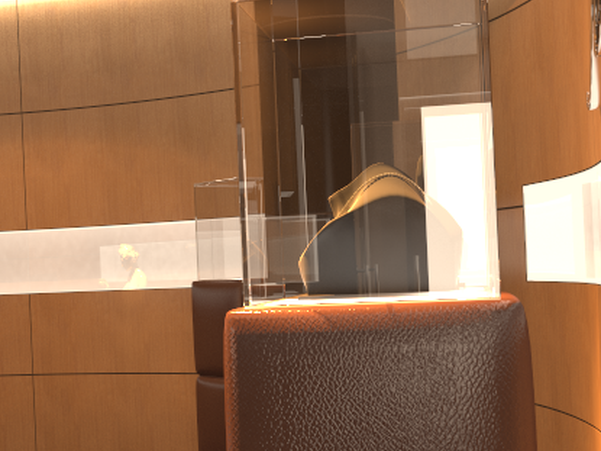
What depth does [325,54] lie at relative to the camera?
204 cm

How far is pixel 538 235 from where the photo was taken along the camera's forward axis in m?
5.41

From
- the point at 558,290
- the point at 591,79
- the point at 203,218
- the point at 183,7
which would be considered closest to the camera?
the point at 591,79

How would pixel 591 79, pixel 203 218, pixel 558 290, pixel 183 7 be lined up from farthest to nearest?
pixel 183 7
pixel 203 218
pixel 558 290
pixel 591 79

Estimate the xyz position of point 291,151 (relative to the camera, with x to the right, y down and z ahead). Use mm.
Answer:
(-15, -117, 2048)

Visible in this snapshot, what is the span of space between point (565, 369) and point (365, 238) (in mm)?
3266

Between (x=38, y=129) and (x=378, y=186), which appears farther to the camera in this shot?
(x=38, y=129)

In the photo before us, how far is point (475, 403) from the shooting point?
6.43ft

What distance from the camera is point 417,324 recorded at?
1.98 m

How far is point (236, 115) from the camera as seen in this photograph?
206 cm

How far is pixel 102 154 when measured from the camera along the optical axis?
26.0 feet

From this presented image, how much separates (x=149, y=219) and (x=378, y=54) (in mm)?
5868

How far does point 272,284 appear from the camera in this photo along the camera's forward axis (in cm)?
205

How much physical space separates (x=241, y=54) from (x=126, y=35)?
19.6 feet

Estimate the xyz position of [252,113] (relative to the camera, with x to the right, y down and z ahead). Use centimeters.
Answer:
(-8, -18, 206)

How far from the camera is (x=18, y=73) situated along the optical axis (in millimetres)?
8074

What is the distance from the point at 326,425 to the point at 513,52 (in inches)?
151

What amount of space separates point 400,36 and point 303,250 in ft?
1.19

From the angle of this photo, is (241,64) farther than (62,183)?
No

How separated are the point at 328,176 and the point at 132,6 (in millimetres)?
6060

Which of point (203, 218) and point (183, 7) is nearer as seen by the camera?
point (203, 218)

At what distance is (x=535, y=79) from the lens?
211 inches

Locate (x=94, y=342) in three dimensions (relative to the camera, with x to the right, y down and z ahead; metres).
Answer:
(-1.28, 0.73, 7.93)
